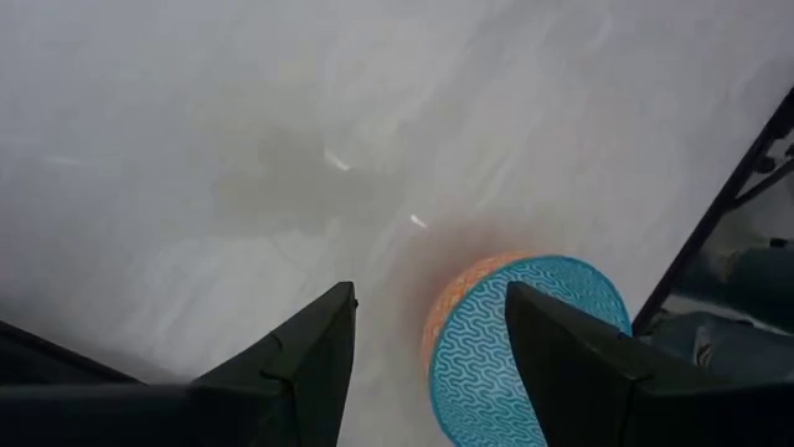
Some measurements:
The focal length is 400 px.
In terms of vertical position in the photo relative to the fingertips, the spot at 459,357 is further down.
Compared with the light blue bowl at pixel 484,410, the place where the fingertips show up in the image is higher.
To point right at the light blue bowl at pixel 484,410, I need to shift 3.5 centimeters right and 11.2 centimeters down.
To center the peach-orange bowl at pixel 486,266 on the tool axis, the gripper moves 3.8 centimeters right and 4.2 centimeters down.
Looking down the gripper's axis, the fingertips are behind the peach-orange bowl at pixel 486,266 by 10.8 centimeters.
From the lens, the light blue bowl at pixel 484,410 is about 21.7 centimeters away.
